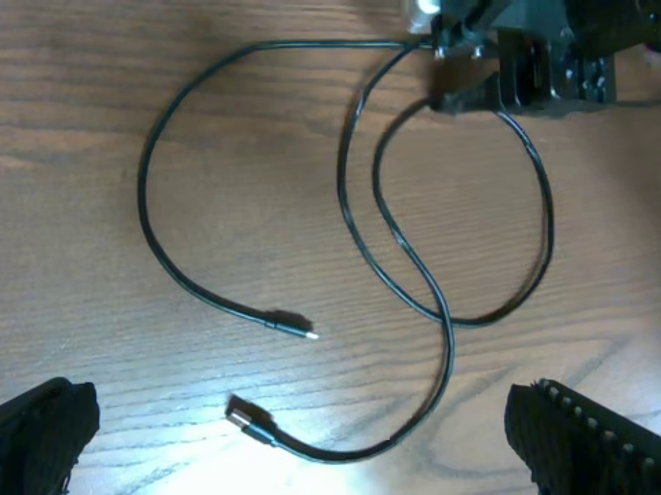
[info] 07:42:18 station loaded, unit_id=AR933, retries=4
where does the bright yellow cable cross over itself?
the cable is black, not yellow
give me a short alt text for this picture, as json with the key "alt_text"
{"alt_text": "a black cable curled loosely on a tabletop, with dark gripper parts at the edges of the view"}
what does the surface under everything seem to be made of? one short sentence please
it looks like wood, going by the grain.
What's the depth of the whitish-tipped plug @ (298, 330) in this frame? Report lengths in millimeters.
286 millimeters
does the dark plug @ (244, 411) sit further than 400 millimeters away from the lens
nope
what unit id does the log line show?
AR933
